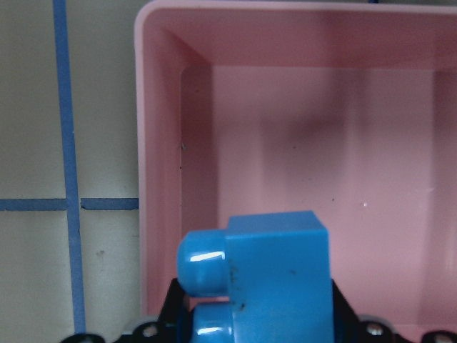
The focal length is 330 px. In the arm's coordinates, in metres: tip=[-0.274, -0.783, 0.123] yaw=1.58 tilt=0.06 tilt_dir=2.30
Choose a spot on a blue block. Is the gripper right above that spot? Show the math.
Blue block: pixel (267, 262)
Going straight down, the gripper lands at: (256, 291)
Gap right in the picture ≈ 0.001 m
Gap up in the picture ≈ 0.026 m
Picture right, in the arm's axes = (cos(yaw), sin(yaw)) = (cos(1.58), sin(1.58)) = (-0.009, 1.000)
Picture up, in the arm's axes = (-sin(yaw), cos(yaw)) = (-1.000, -0.009)
Move = gap right × picture right + gap up × picture up = 0.001 × (-0.009, 1.000) + 0.026 × (-1.000, -0.009) = (-0.026, 0.001) m
Goal = tip + move = (-0.274, -0.783) + (-0.026, 0.001) = (-0.300, -0.782) m
Distance to move = √((-0.026)² + 0.001²) = 0.026 m
Lined up (within 0.02 m)? 0.026 ≥ 0.02, so no
